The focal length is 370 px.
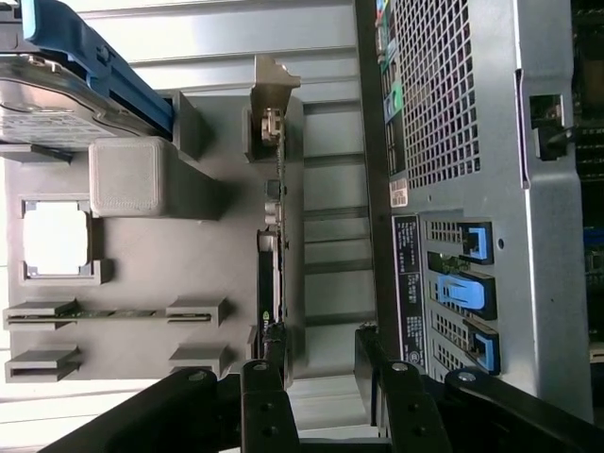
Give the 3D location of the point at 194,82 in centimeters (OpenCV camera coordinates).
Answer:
(-7.9, -11.1, 27.6)

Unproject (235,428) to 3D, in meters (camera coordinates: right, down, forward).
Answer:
(-0.018, 0.055, 0.102)

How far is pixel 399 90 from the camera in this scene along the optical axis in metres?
0.22

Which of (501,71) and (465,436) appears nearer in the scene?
(465,436)

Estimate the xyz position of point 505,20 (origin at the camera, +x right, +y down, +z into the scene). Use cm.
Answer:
(6.3, -6.5, 11.3)

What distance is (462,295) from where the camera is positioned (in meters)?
0.15

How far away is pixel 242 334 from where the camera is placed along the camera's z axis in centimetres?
27.5

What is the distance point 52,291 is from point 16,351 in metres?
0.06

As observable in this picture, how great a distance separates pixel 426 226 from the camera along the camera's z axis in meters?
0.25

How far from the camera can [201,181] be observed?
21.4cm

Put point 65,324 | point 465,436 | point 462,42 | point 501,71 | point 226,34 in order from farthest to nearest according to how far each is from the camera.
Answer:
point 226,34 → point 65,324 → point 462,42 → point 501,71 → point 465,436

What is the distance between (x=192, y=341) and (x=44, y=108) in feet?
0.59

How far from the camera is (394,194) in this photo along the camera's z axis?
251mm

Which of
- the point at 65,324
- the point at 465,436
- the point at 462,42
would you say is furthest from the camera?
the point at 65,324

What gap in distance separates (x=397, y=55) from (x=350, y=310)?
177 mm

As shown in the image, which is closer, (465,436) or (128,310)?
(465,436)

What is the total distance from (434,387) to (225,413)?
5.9 centimetres

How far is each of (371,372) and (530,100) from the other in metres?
0.10

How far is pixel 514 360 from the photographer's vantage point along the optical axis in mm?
123

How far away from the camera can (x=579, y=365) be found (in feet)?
0.37

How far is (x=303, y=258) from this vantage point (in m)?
0.28

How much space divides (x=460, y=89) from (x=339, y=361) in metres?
0.21

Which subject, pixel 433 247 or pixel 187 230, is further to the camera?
pixel 187 230
